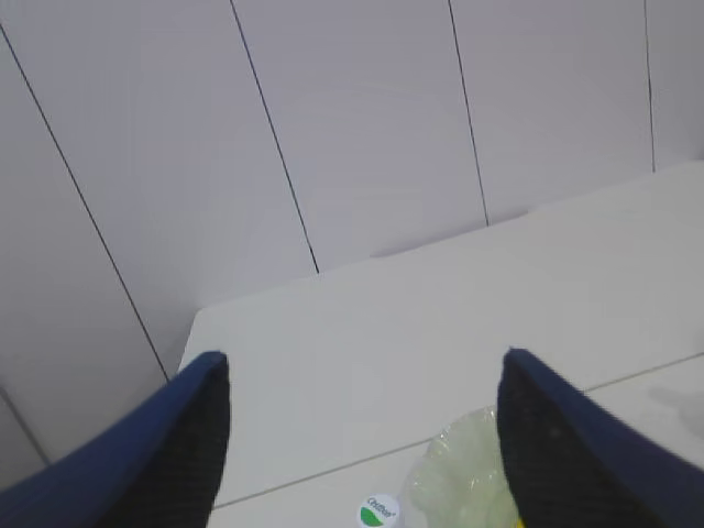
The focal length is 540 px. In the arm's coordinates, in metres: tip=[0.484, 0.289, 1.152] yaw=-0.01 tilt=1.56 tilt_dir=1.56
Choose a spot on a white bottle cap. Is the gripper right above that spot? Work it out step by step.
White bottle cap: pixel (378, 510)
Spot straight below the gripper: below the picture
Offset right in the picture ≈ -0.031 m
Offset up in the picture ≈ 0.172 m
Picture right, in the arm's axes = (cos(yaw), sin(yaw)) = (cos(-0.01), sin(-0.01)) = (1.000, -0.010)
Picture up, in the arm's axes = (-sin(yaw), cos(yaw)) = (0.010, 1.000)
Move = offset right × picture right + offset up × picture up = -0.031 × (1.000, -0.010) + 0.172 × (0.010, 1.000) = (-0.029, 0.172) m
Target = tip + move = (0.484, 0.289) + (-0.029, 0.172) = (0.455, 0.461) m
Distance to move = √((-0.029)² + 0.172²) = 0.174 m
Lined up (within 0.02 m)? 0.174 ≥ 0.02, so no
